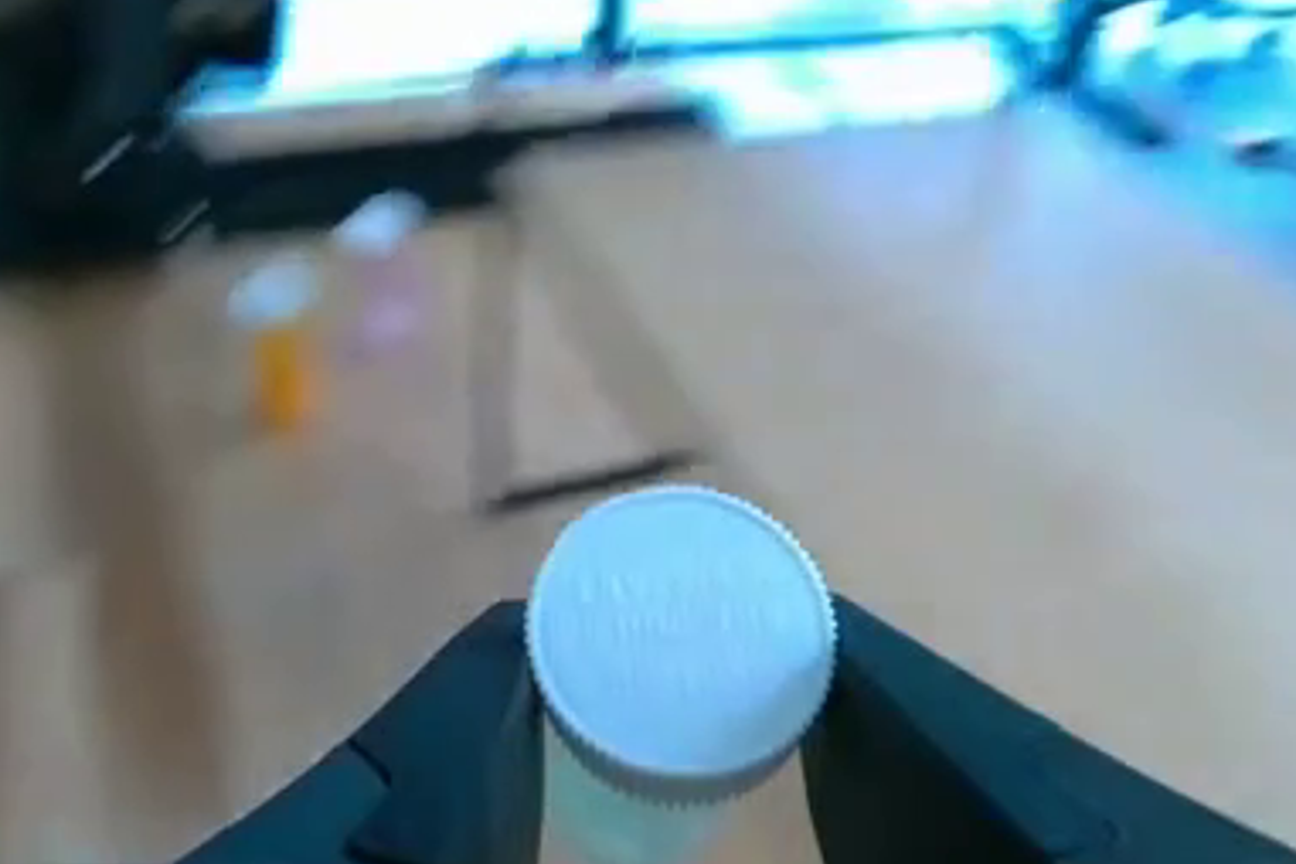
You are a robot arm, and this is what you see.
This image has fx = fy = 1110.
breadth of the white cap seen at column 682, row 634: 2.5 centimetres
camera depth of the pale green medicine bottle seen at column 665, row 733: 8.6 centimetres
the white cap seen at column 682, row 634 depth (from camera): 8.9 centimetres
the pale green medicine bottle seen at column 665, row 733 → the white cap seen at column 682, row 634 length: 0.8 centimetres
